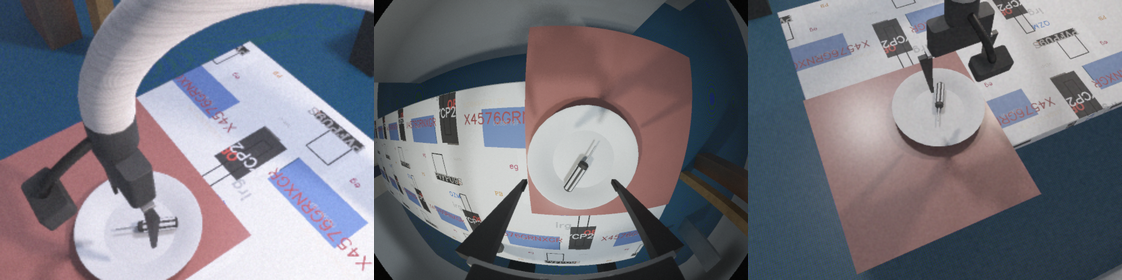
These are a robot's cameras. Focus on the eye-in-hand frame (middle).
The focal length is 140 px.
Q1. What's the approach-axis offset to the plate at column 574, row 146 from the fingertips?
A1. 102 mm

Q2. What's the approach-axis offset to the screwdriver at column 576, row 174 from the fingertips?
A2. 80 mm

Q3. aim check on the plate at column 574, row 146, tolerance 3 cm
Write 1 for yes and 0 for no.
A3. 1

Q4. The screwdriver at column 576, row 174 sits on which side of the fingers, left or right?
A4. right

